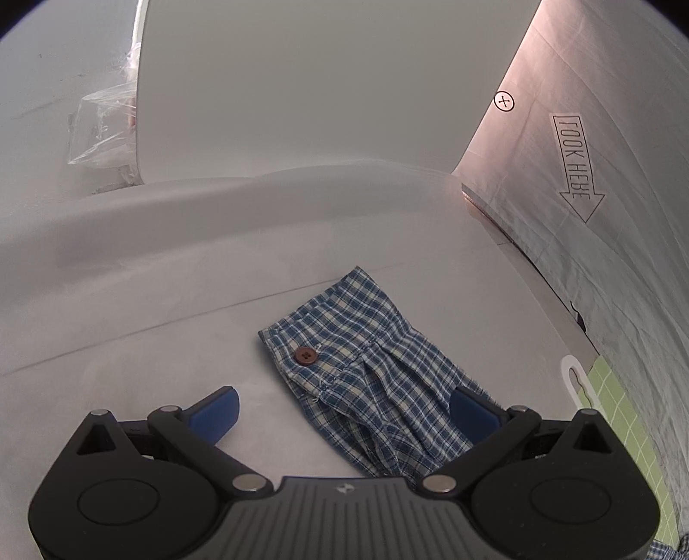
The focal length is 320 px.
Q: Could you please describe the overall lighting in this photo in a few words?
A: Dim, soft and greyish
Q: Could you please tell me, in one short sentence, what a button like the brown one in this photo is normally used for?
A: It is normally used to fasten clothing closed.
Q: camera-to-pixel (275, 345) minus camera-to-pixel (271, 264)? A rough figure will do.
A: approx. -49 mm
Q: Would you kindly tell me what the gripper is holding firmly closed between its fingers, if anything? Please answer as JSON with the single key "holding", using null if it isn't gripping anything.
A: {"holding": null}
